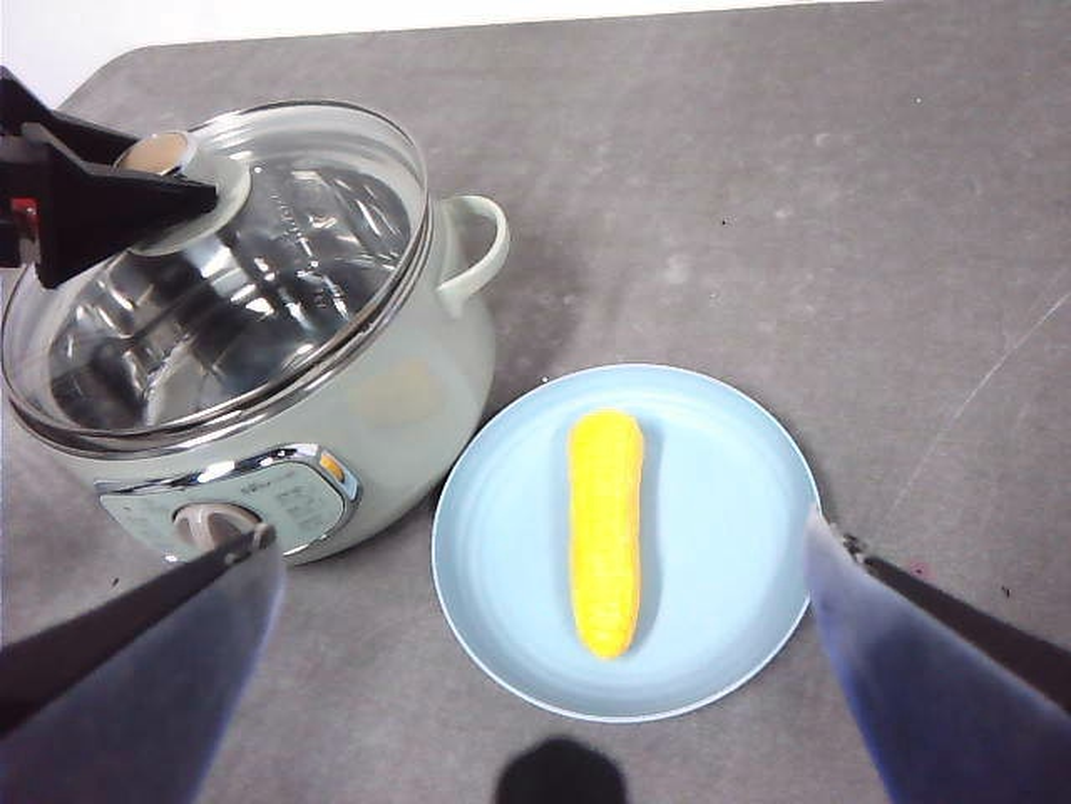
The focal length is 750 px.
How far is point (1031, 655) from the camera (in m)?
0.09
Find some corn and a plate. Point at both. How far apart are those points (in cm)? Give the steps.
Corn: pixel (606, 528), depth ≈ 37.1 cm
Plate: pixel (737, 486), depth ≈ 40.9 cm
Offset across the image ≈ 7.5 cm
Depth offset = 40.9 - 37.1 = 3.8 cm
Distance = sqrt(offset across the image^2 + depth offset^2) = sqrt(7.5^2 + 3.8^2) = 8.4 cm
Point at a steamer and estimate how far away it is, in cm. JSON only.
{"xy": [402, 402], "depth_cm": 38.0}
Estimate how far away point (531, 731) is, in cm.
35.8
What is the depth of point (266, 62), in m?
0.85
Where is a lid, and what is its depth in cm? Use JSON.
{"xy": [268, 252], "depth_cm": 49.3}
